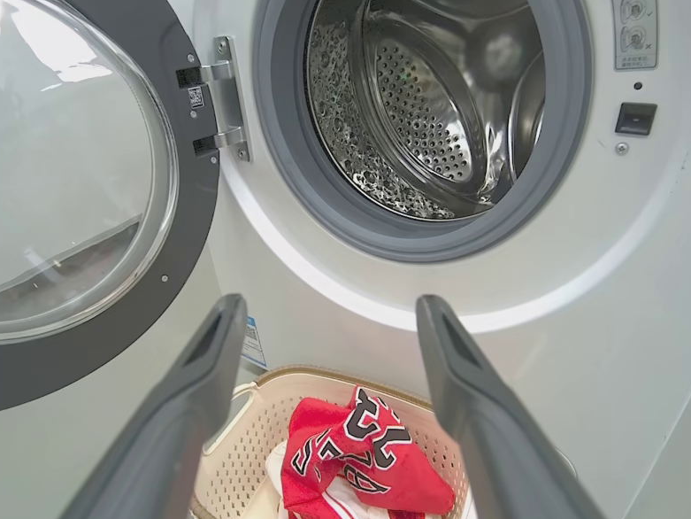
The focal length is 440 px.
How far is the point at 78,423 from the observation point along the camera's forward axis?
648 mm

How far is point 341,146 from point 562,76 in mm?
400

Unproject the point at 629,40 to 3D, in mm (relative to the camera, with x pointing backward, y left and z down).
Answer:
(-280, -176, -136)

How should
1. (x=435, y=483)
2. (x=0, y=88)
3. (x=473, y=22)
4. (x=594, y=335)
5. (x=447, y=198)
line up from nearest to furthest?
(x=0, y=88) → (x=594, y=335) → (x=435, y=483) → (x=473, y=22) → (x=447, y=198)

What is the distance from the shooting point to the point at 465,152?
2.391ft

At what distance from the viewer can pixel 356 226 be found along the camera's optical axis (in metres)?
0.478

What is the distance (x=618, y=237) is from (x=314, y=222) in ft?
0.968

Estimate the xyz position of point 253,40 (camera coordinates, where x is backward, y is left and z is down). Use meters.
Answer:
(-0.428, 0.092, -0.217)

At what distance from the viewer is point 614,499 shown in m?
0.440

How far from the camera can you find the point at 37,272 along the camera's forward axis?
365 millimetres

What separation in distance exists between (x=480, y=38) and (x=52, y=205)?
23.16 inches

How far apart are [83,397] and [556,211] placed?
2.454 feet

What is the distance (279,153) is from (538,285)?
295 millimetres

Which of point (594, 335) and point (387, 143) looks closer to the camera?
point (594, 335)

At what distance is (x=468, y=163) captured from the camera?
0.737m

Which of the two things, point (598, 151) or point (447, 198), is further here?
point (447, 198)

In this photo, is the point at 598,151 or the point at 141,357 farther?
the point at 141,357

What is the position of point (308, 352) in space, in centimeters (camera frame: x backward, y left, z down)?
(-60.4, 5.3, 13.1)

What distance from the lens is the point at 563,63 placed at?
0.990 ft

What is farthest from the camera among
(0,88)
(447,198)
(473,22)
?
(447,198)

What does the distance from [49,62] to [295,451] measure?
402mm

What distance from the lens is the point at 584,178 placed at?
0.334 meters

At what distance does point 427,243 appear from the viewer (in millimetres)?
434
